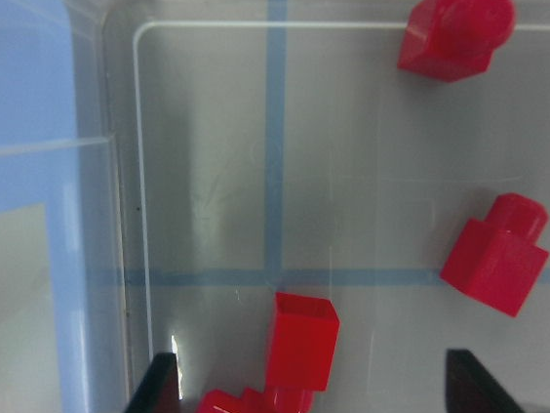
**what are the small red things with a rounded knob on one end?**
red toy blocks

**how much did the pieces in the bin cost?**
can't tell from a photo

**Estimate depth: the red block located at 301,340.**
9.9 inches

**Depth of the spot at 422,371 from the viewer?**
12.0 inches

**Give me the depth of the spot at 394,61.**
10.5 inches

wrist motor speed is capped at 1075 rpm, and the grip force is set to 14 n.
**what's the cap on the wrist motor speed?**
the wrist motor speed is capped at 1075 rpm.

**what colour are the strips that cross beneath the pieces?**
blue

